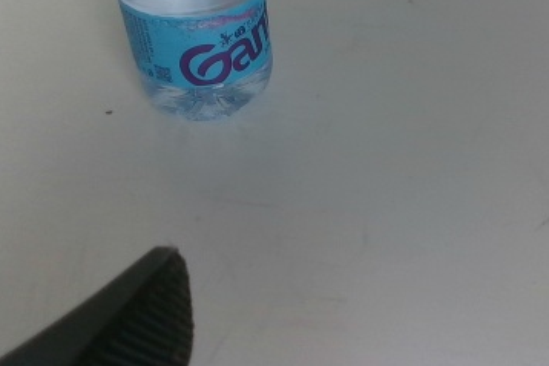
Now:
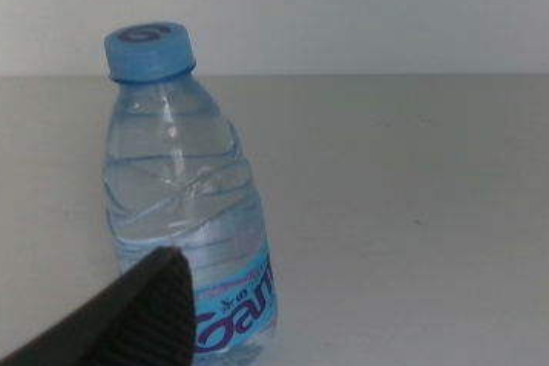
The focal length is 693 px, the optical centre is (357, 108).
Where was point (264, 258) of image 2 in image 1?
[262, 1]
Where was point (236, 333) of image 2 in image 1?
[234, 69]
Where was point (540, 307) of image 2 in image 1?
[523, 76]
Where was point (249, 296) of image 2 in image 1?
[246, 34]
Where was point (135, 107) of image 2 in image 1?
out of view
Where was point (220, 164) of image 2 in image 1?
out of view
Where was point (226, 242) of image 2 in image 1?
out of view
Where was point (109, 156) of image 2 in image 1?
out of view
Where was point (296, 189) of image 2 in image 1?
out of view
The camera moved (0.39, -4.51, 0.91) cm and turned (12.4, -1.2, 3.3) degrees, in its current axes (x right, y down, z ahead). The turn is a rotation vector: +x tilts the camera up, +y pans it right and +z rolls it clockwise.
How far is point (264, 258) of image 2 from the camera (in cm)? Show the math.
In image 1: (262, 1)
Lens distortion: small
Without the rotation = (262, 1) rotated by (-12.4, 1.2, -3.3) degrees = (276, 157)
Shift in y = 157 - 258 = -101 px
Pixels from centre = 157 - 108 = 49 px
Depth = (focal length · move down - pixels from centre · move ahead) / shift = (693 · (-4.51) - 49 · 0.91) / (-101) = (-3125.43 - 44.59) / (-101) = -3170.02 / (-101) = 31.4 cm
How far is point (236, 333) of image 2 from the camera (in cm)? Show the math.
In image 1: (234, 69)
Lens distortion: small
Without the rotation = (234, 69) rotated by (-12.4, 1.2, -3.3) degrees = (250, 227)
Shift in y = 227 - 333 = -106 px
Pixels from centre = 227 - 108 = 119 px
Depth = (focal length · move down - pixels from centre · move ahead) / shift = (693 · (-4.51) - 119 · 0.91) / (-106) = (-3125.43 - 108.29) / (-106) = -3233.72 / (-106) = 30.5 cm
